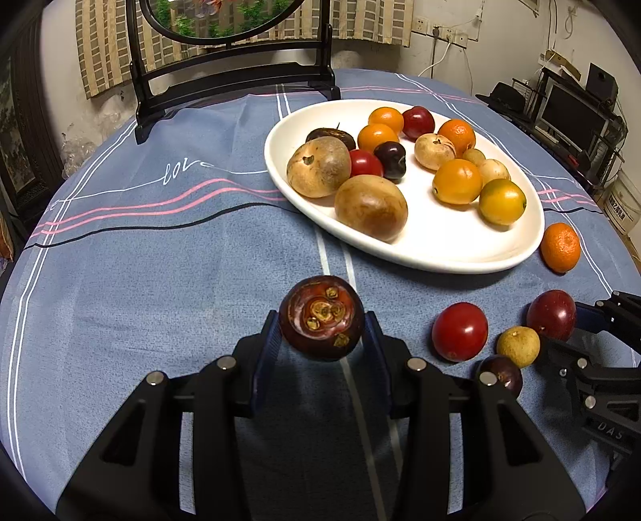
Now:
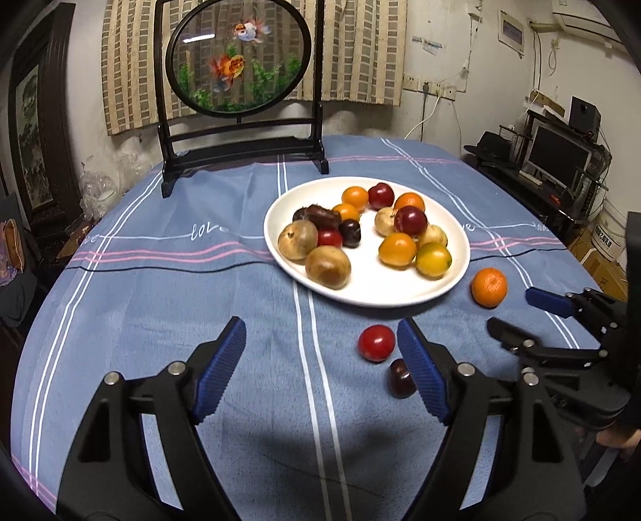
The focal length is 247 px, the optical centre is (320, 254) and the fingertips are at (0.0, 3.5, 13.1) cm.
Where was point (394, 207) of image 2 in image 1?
[439, 134]
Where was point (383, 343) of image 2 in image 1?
[475, 333]
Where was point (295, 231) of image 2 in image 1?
[316, 153]
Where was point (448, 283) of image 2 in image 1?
[536, 236]
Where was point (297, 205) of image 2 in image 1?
[309, 128]
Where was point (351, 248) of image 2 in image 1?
[394, 182]
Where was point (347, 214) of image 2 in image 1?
[384, 137]
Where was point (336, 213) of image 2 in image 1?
[365, 138]
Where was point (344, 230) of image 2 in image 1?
[383, 157]
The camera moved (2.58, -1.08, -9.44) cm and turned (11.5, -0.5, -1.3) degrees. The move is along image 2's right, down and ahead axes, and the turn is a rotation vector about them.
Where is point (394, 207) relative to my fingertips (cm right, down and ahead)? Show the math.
In image 1: (439, 134)
Lens distortion: too large to triangulate
Depth ≈ 32.8 cm
Right of the camera ≈ 10.3 cm
Down from the camera ≈ -6.5 cm
Offset = (right, down, depth) - fingertips = (10.3, -6.5, 32.8) - (0.0, 3.5, 13.1) = (10.3, -10.0, 19.7) cm
Is that point where the fingertips would close? no
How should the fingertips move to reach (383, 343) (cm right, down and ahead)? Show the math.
In image 1: (475, 333)
Lens distortion: too large to triangulate
Depth ≈ 18.0 cm
Right of the camera ≈ 4.9 cm
Down from the camera ≈ 7.0 cm
Offset = (right, down, depth) - fingertips = (4.9, 7.0, 18.0) - (0.0, 3.5, 13.1) = (4.9, 3.5, 4.9) cm
Is that point where the fingertips would close? no
